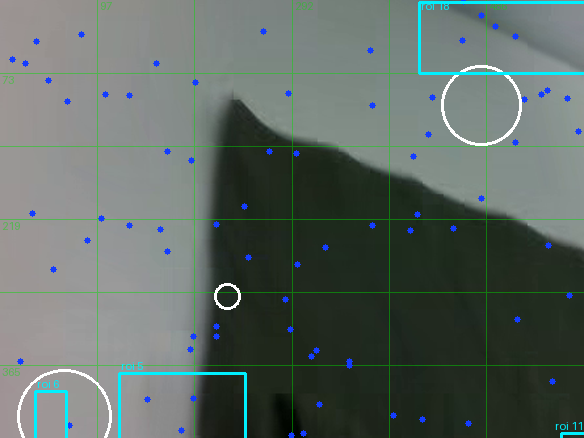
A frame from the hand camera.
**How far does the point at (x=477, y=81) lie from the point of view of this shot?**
69.4 cm.

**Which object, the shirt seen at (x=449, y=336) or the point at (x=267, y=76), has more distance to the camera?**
The point at (x=267, y=76).

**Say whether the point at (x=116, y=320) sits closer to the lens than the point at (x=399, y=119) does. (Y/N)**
Y.

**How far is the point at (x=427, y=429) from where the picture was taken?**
34.7 cm.

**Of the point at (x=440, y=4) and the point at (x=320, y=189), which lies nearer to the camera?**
The point at (x=320, y=189).

